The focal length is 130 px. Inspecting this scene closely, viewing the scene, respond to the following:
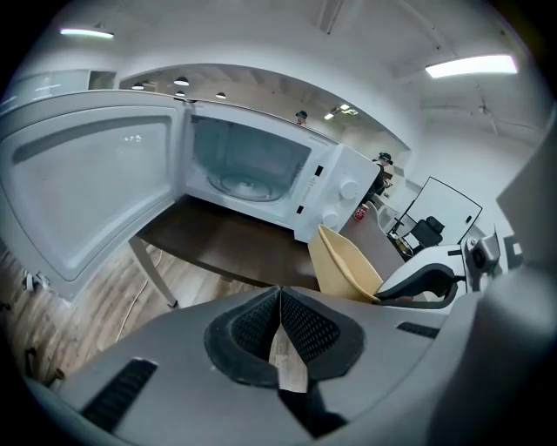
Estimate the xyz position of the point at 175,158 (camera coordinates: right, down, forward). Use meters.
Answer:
(-0.235, -0.147, 0.233)

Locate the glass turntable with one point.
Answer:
[239,183]

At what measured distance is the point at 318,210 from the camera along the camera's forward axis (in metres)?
0.28

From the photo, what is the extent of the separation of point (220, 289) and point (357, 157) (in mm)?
1044

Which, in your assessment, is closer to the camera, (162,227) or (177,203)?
(162,227)

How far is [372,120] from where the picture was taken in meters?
1.99

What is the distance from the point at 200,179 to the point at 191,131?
0.13 meters

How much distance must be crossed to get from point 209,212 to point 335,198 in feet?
1.02

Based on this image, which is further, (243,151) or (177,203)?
(243,151)

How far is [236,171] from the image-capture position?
1.571 ft

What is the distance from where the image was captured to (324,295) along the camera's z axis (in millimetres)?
85

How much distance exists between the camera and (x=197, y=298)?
72.8 centimetres

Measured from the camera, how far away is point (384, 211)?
2.56 metres

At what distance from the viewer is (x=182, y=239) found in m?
0.24

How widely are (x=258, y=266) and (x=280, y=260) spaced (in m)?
0.05

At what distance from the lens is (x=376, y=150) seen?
302.1 cm

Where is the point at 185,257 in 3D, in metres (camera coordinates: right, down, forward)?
(-0.179, 0.066, 0.217)

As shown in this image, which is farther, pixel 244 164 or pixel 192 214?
pixel 244 164
